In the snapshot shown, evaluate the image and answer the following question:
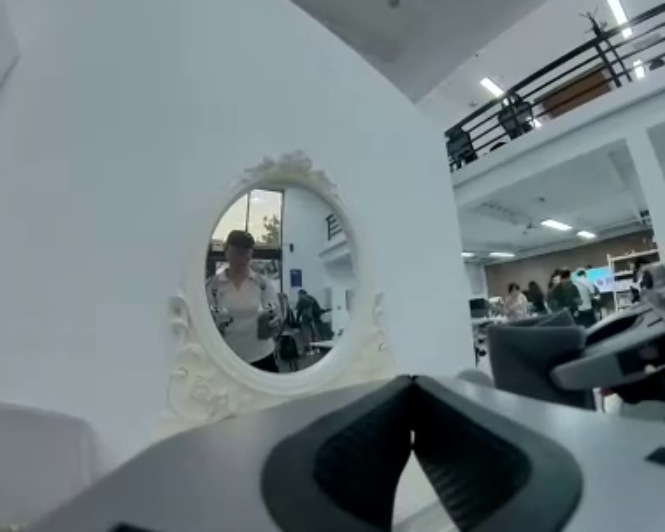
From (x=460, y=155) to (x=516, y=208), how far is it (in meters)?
1.37

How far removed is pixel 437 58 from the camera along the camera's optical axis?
10.693 feet

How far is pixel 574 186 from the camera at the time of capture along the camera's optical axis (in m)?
2.52

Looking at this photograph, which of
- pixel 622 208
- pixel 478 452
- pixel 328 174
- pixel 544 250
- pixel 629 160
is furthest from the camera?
pixel 544 250

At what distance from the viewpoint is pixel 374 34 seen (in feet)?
10.98

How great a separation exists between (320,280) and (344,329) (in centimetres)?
17.4

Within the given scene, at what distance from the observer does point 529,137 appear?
6.637 feet

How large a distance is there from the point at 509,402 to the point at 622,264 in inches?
279.60

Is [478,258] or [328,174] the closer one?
[328,174]

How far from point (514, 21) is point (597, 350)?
14.734 ft

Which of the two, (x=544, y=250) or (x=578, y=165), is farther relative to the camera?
(x=544, y=250)

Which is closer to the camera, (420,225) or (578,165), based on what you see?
(420,225)

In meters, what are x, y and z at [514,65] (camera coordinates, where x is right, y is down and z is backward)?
(2.631, -3.124, -2.750)

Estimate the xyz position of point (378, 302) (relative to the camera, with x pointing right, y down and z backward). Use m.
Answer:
(0.147, 0.124, -0.867)

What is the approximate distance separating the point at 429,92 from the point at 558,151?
2726 mm

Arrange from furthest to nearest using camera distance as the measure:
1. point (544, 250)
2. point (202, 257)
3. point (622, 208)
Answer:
point (544, 250), point (622, 208), point (202, 257)

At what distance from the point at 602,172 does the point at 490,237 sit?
2.61 meters

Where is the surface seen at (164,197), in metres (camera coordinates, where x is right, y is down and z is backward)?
(-0.451, -0.169, -0.667)

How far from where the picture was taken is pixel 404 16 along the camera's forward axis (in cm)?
289.8

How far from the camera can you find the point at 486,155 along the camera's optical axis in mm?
2551

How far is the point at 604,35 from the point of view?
122.0 centimetres

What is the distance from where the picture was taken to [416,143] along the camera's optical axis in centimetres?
112.6

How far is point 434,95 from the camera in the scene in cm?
383.7
